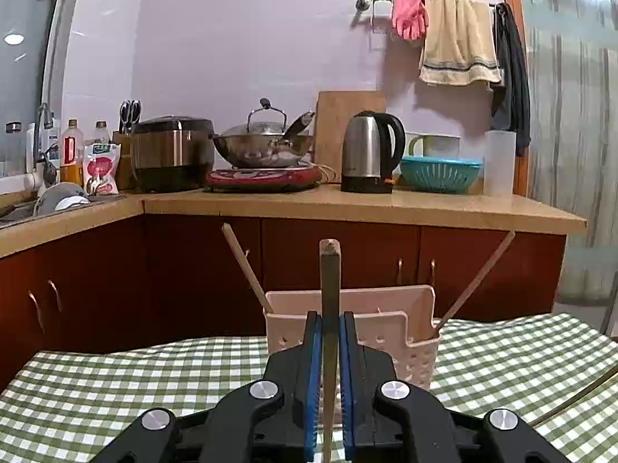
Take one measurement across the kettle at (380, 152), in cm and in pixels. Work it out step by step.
True size ≈ 17.1 cm
Endpoints: (342, 151), (403, 153)
Size in the image = √((403 − 342)² + (153 − 151)²) = 61 px
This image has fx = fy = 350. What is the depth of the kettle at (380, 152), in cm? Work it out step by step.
Distance from the camera = focal length × true size / size in the image = 350 × 17.1 / 61 = 98.1 cm
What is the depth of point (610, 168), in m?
1.31
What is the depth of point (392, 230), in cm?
75.4
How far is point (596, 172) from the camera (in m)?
1.34
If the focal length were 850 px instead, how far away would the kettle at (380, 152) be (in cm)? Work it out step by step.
Distance from the camera = focal length × true size / size in the image = 850 × 17.1 / 61 = 238.3 cm
